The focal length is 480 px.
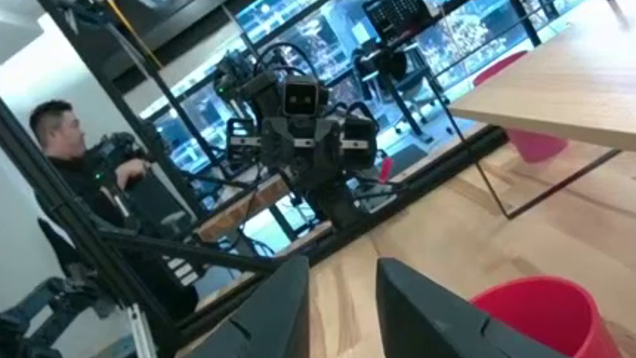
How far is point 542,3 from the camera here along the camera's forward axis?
3.778 metres

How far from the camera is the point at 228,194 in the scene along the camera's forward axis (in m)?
2.032

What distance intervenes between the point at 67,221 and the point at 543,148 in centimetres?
69.6

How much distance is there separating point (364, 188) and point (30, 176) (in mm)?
520

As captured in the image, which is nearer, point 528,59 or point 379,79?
point 528,59

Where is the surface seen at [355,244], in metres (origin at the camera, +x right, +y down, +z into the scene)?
(0.058, 0.103, 0.752)

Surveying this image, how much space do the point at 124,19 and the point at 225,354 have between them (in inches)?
183.43

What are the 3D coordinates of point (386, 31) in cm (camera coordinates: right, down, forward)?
(54.9, -118.1, 393.3)

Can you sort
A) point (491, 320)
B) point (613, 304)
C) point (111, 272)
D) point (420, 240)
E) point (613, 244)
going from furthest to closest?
point (111, 272) → point (420, 240) → point (613, 244) → point (613, 304) → point (491, 320)

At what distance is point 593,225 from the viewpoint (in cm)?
44.3

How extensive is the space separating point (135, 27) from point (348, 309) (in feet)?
13.909

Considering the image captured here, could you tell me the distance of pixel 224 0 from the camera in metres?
4.164

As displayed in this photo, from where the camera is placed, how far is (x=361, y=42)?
4146 mm

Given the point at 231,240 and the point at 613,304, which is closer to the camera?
the point at 613,304

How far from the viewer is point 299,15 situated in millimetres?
4156

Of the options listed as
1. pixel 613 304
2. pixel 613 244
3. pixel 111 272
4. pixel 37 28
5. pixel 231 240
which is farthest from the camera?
pixel 37 28

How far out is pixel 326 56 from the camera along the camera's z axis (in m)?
4.182

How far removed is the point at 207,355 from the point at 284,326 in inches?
0.53

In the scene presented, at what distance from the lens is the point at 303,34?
4.158 m

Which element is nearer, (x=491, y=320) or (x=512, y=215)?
(x=491, y=320)

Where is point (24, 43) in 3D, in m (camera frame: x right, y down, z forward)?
(-2.325, -1.070, 3.780)

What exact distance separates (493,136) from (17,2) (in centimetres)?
393.4

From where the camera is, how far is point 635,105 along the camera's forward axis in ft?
0.827
